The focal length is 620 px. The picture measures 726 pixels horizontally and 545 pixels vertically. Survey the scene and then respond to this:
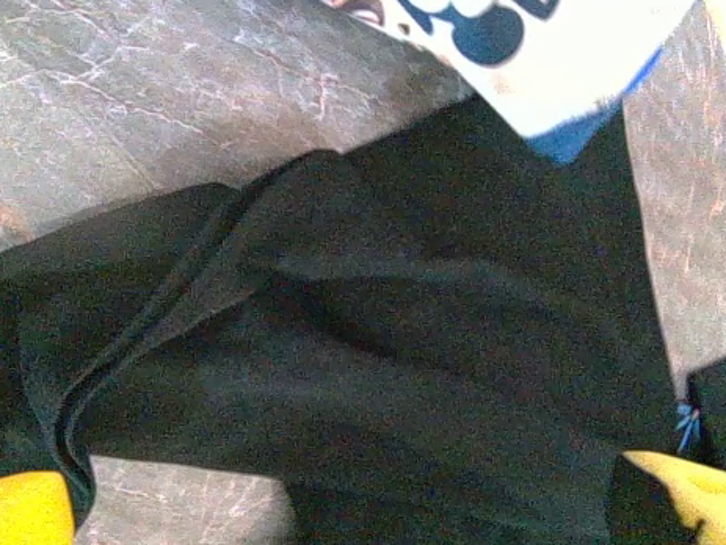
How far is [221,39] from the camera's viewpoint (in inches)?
9.59

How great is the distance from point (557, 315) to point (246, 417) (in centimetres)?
20.3

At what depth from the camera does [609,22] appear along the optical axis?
0.226 metres

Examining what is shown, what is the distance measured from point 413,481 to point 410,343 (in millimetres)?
70

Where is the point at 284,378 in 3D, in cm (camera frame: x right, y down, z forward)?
(-3.2, 4.2, 24.6)

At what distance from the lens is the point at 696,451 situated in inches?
18.75

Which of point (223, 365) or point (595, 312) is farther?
point (595, 312)

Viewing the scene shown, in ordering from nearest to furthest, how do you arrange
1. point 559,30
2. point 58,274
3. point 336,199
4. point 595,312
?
point 58,274 < point 559,30 < point 336,199 < point 595,312

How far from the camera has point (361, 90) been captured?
284 mm

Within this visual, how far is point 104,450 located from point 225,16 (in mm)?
174

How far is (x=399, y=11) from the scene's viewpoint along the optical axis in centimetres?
24.7

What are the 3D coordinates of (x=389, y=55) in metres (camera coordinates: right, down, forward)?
(0.013, -0.103, 0.292)

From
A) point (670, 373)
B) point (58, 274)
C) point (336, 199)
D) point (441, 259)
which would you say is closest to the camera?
point (58, 274)

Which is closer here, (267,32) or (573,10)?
(573,10)

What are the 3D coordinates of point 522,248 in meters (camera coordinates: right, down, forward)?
(0.089, -0.014, 0.351)

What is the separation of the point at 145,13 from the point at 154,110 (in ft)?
0.119

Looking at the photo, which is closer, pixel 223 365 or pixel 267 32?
pixel 223 365

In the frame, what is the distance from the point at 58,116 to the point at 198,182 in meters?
0.056

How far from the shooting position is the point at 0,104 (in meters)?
0.200

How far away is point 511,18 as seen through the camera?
0.215 metres

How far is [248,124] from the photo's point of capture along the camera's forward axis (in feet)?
0.830

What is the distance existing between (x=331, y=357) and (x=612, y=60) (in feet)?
0.523

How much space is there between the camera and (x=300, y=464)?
27.1 centimetres
